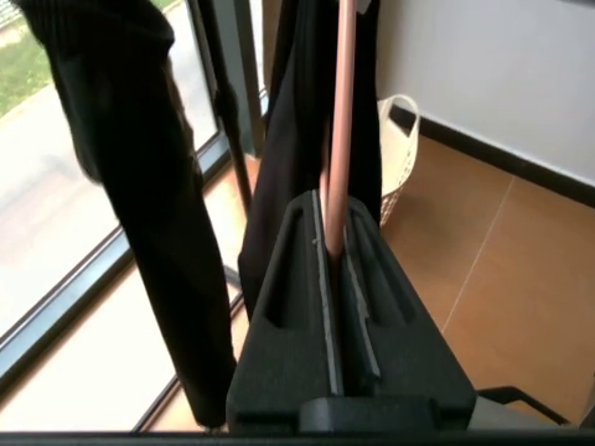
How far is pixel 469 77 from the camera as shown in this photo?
1.36 m

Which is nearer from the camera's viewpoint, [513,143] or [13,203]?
[13,203]

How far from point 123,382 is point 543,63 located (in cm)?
152.8

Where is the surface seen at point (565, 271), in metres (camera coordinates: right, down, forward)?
(0.870, 0.159, 1.305)

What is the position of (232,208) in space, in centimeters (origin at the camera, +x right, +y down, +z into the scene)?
(-22.3, -5.0, 138.2)

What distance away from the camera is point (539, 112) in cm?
132.0

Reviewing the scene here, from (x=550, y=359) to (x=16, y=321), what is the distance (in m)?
1.52

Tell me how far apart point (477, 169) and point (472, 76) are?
0.36 metres

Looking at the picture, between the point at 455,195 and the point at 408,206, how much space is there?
188mm

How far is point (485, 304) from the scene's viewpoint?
1242 mm

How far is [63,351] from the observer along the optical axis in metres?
1.14

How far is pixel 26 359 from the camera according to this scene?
110.9 cm

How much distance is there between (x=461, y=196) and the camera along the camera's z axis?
4.818ft

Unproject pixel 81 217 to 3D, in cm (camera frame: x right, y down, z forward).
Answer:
(-64.3, -1.7, 119.4)

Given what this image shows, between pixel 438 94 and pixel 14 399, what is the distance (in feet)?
5.33

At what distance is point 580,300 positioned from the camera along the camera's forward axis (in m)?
1.25

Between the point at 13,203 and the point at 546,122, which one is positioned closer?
the point at 13,203

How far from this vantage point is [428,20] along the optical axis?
1.29m

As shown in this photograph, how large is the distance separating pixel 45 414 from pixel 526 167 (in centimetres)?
170.7

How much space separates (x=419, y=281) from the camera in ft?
4.21
